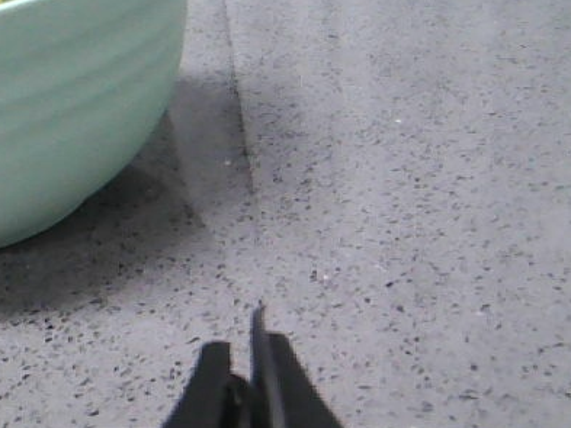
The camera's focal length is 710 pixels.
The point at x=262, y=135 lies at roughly 31.5 cm from the camera.
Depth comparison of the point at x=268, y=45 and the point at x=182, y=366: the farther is the point at x=268, y=45.
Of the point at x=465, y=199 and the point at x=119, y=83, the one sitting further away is the point at x=465, y=199.
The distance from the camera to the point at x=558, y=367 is 19.3 cm.
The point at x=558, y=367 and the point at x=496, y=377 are 1.6 cm apart.
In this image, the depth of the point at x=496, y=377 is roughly 19.2 cm.
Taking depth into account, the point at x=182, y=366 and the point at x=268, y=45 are 24.7 cm apart.
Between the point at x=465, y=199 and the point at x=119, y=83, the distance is 12.8 cm.
